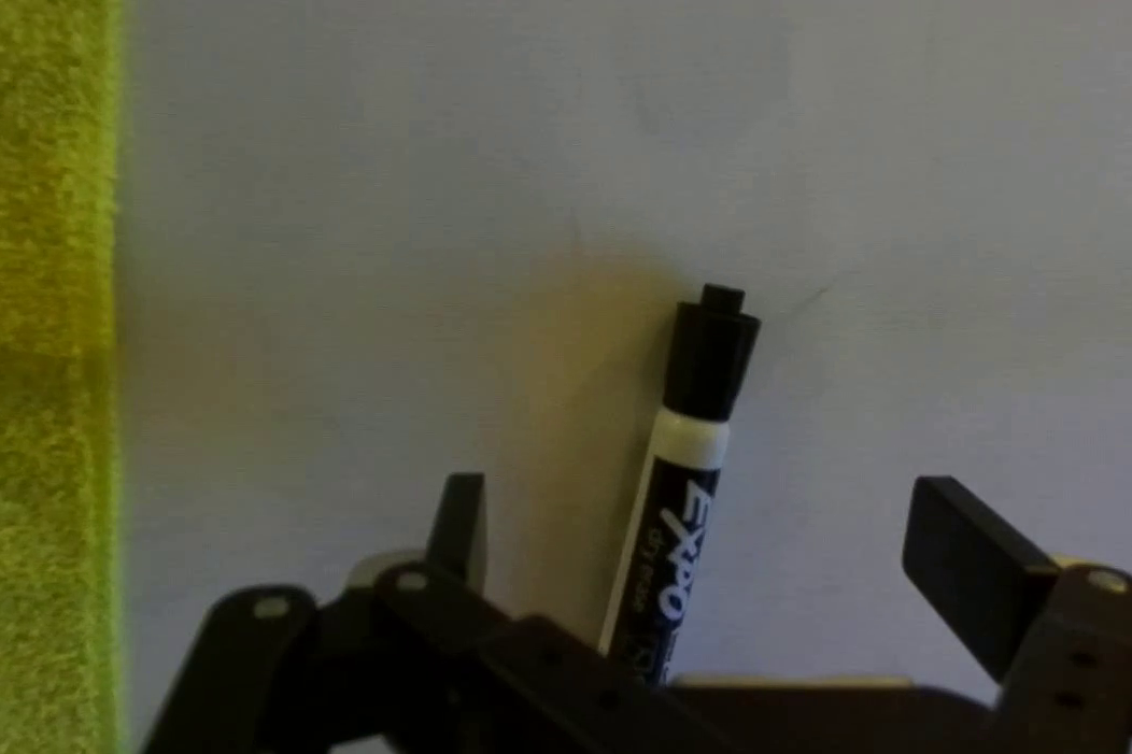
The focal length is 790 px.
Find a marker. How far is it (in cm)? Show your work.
Pixel: (716, 331)
Edges: (641, 474), (713, 492)
Size in pixels = sqrt((713 - 641)^2 + (492 - 474)^2) = 74 px
True size ≈ 1.7 cm
Depth = focal length * true size / size in pixels = 790 * 1.7 / 74 = 18.1 cm
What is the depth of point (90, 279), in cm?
15.0
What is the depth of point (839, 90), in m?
0.173
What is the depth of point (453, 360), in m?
0.172
